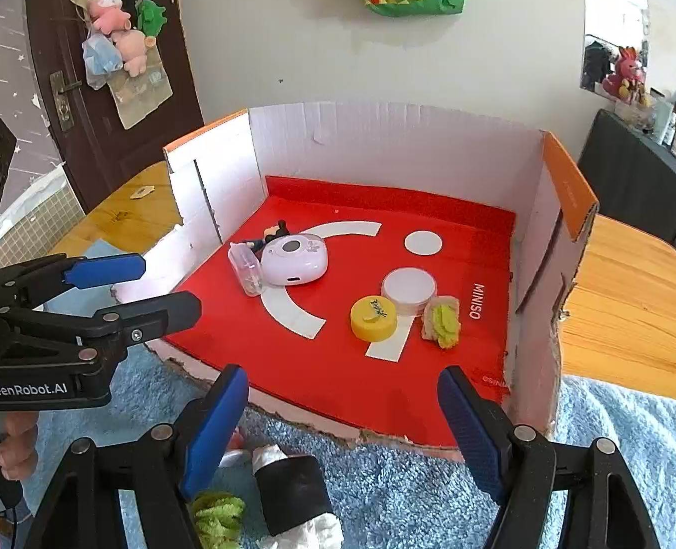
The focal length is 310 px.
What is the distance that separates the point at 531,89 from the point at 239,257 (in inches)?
46.70

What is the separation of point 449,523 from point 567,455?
0.290 ft

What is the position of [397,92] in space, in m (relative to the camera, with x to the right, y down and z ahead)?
(0.229, -0.714, 1.044)

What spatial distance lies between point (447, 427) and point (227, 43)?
160.9cm

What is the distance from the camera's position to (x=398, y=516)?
11.4 cm

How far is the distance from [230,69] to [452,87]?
1.007 m

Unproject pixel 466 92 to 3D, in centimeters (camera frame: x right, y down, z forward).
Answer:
(47.5, -68.5, 93.7)

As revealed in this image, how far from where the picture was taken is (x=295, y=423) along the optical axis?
0.350ft

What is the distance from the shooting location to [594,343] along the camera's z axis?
17.0cm

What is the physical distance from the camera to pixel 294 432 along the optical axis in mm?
154

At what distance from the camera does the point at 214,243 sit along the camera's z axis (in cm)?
28.5

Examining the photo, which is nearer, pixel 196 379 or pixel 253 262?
pixel 196 379

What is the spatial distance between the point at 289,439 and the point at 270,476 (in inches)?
1.24

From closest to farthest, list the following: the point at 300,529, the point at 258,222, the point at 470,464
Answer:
the point at 470,464, the point at 300,529, the point at 258,222

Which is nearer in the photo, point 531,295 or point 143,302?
point 143,302

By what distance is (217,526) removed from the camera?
9.6 cm

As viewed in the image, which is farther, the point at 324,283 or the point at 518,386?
the point at 324,283

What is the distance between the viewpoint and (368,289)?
22.4 centimetres

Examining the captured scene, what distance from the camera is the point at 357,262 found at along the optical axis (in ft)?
0.814

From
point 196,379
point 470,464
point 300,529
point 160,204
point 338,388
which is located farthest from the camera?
point 160,204

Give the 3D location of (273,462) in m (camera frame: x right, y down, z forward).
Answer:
(-0.031, 0.089, 0.125)

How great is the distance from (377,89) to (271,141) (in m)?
1.002

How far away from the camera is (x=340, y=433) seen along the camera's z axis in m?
0.102
